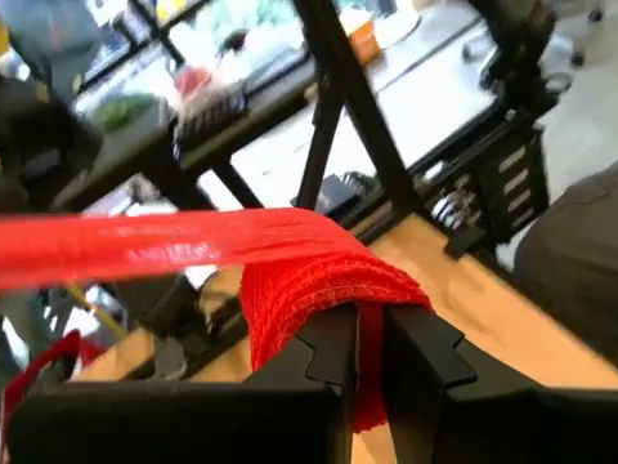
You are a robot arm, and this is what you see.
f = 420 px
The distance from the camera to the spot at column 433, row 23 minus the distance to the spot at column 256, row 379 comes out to 271.5 cm.
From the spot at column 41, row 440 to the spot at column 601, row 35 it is 244.7 cm.
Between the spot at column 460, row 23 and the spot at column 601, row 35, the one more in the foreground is the spot at column 601, row 35.
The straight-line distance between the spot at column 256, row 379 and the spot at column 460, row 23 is 300.5 cm.
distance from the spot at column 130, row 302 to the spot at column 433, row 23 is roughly 289.4 cm
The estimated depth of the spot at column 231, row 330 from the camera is 60.6 cm.
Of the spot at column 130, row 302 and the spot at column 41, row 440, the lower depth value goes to the spot at column 41, row 440.
